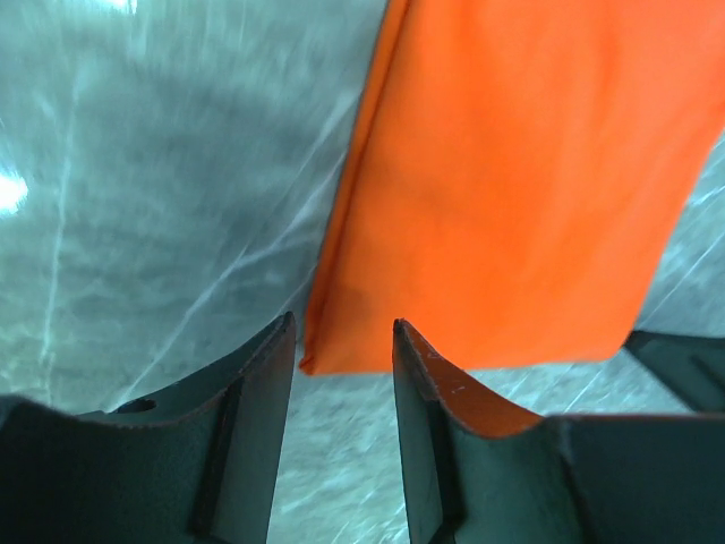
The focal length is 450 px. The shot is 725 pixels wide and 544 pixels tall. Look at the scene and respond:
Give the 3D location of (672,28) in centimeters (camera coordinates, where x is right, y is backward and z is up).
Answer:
(14.7, -20.6, 11.6)

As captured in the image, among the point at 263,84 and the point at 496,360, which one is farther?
the point at 496,360

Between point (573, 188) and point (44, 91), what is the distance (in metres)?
0.217

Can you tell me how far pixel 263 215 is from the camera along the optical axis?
0.165 metres

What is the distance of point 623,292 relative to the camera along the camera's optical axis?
271 mm

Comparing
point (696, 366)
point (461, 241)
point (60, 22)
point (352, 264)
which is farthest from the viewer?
point (696, 366)

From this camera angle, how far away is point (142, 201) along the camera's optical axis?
0.472ft

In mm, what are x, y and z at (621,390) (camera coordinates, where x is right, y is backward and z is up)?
(223, -376, -99)

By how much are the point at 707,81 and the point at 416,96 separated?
0.179 meters

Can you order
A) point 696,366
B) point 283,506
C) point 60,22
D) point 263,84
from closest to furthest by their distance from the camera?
1. point 60,22
2. point 263,84
3. point 283,506
4. point 696,366

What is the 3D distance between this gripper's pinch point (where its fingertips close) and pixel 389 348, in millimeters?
57

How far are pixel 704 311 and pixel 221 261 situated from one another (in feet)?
1.402

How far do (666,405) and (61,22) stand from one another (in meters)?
0.544

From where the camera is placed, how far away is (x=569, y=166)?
0.211m

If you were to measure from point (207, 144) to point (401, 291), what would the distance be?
9.7 cm

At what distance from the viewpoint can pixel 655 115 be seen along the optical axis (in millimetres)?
223

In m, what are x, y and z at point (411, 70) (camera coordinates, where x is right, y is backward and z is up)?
(0.019, -0.161, 0.074)

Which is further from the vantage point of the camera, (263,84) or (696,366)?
(696,366)

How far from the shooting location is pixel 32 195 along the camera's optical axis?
12.9 cm

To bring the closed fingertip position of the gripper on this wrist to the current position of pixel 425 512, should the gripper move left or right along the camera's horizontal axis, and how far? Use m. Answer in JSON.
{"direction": "right", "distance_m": 0.017}

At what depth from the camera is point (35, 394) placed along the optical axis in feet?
0.501

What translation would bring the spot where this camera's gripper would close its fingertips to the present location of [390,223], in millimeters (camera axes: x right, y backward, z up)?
(18, -30, 38)

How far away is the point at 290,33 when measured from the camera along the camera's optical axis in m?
0.145

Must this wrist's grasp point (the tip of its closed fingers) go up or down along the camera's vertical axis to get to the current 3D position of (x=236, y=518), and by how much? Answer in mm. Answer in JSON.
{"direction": "down", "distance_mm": 29}

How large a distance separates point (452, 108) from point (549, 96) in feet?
0.168

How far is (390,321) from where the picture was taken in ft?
0.646

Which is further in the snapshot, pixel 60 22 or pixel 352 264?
pixel 352 264
